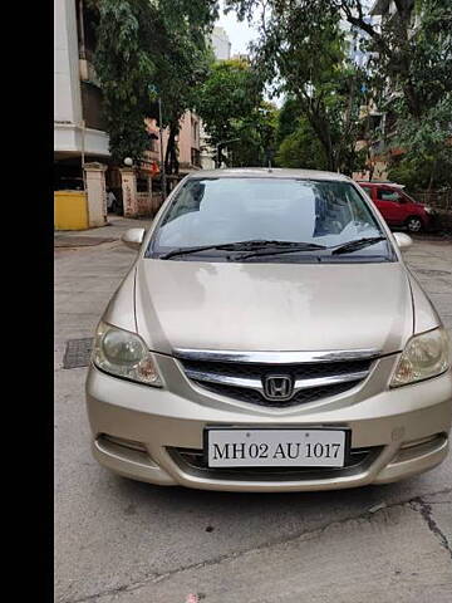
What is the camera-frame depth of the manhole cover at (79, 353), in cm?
412.5
